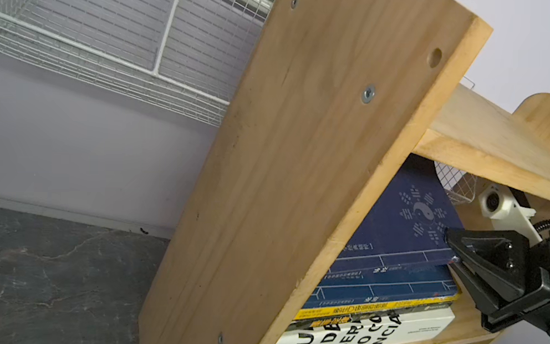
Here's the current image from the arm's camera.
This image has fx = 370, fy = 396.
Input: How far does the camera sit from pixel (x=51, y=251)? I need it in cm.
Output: 55.7 centimetres
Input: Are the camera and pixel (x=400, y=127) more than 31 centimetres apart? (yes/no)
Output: no
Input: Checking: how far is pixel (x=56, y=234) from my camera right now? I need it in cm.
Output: 57.9 centimetres
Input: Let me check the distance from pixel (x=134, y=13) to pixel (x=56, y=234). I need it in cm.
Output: 29.7 centimetres
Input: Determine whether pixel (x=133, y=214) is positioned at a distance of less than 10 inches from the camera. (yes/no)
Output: no
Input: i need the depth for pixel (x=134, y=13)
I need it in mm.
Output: 482 millimetres
